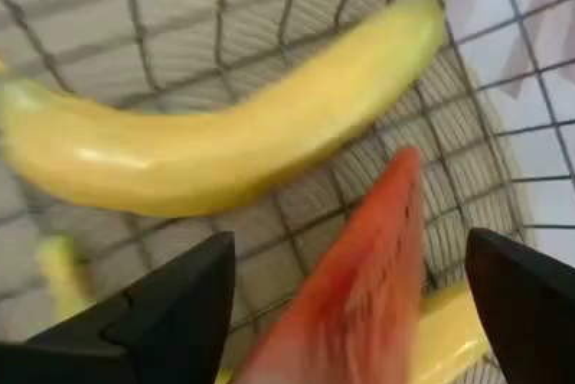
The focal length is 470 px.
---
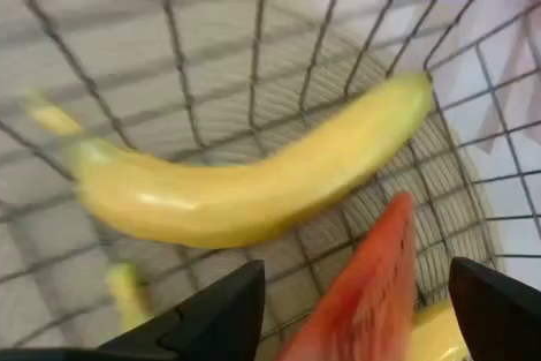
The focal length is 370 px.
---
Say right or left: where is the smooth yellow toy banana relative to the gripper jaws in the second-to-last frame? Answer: Left
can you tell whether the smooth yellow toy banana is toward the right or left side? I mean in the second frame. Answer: Left
